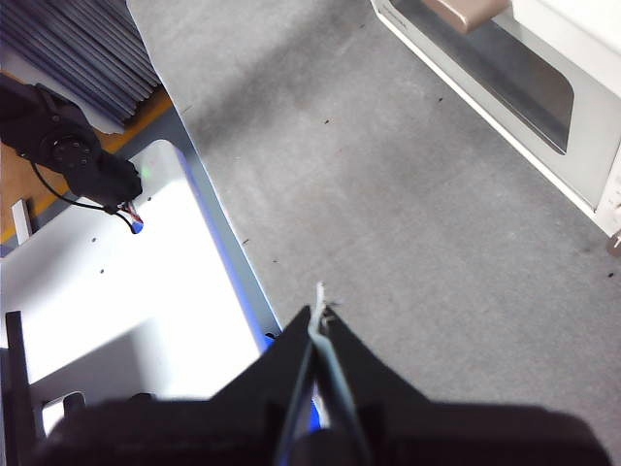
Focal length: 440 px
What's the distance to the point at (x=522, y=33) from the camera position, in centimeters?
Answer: ~23.5 cm
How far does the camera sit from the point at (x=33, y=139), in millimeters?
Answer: ~412 mm
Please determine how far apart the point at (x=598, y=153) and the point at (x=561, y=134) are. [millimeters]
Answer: ~32 mm
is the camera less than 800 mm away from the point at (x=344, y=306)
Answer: yes
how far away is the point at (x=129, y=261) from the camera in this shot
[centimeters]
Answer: ~52.9 cm
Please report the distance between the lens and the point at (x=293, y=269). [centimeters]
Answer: ~43.7 cm
